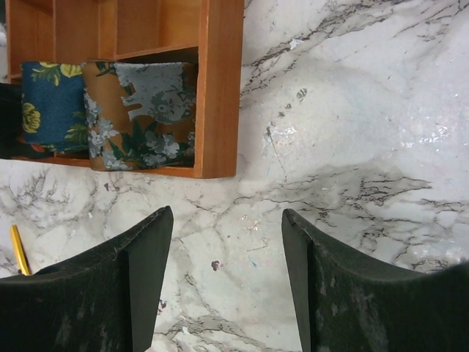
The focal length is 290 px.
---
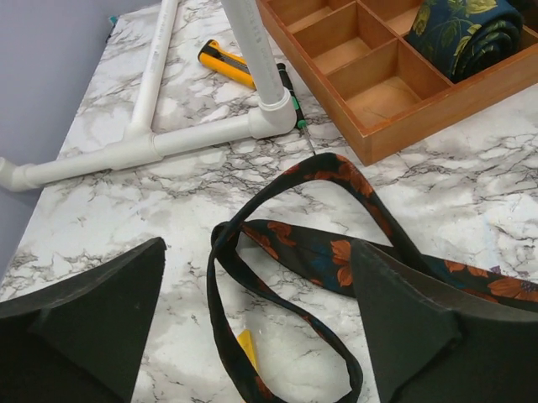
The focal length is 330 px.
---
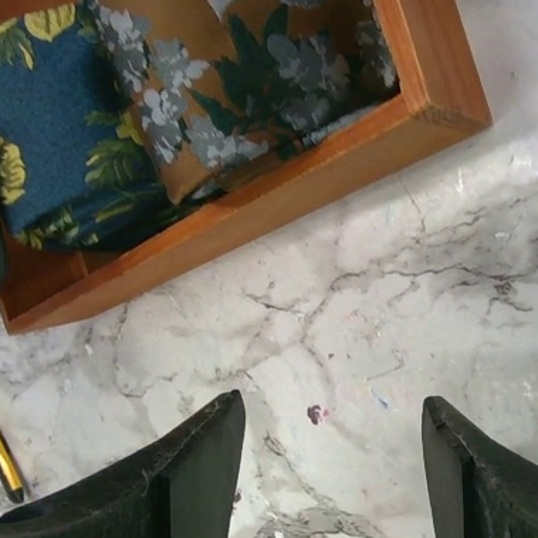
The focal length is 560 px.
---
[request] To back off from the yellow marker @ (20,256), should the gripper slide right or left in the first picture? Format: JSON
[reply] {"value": "right"}
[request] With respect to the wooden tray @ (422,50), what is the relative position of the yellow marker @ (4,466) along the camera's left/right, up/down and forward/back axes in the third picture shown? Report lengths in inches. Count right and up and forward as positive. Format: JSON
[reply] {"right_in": -11.2, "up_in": -6.9, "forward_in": 10.9}
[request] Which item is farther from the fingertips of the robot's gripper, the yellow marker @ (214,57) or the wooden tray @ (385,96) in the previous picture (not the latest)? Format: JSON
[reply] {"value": "yellow marker"}
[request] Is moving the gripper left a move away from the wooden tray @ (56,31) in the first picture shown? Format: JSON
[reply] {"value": false}
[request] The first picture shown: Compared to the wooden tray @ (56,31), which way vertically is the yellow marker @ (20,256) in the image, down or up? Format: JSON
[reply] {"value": "down"}
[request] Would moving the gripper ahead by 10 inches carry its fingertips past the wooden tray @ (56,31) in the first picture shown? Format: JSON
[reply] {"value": true}
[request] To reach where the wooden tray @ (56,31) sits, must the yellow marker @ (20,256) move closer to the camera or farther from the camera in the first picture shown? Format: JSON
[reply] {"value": "closer"}
